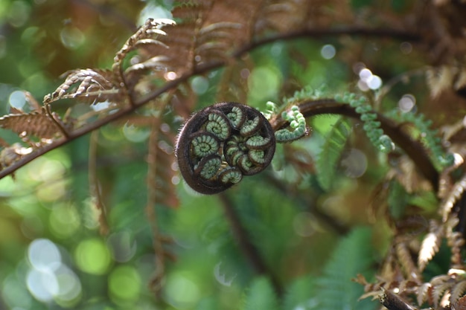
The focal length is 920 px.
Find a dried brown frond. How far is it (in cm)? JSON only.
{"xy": [160, 195], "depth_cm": 68.5}
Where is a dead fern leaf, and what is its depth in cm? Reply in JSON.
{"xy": [88, 87], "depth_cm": 50.0}
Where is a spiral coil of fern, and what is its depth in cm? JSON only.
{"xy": [223, 146], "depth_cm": 48.4}
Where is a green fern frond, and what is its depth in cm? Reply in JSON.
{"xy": [332, 153], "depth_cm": 56.4}
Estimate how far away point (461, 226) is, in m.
0.57
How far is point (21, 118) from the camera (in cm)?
53.2
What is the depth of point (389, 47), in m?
0.76
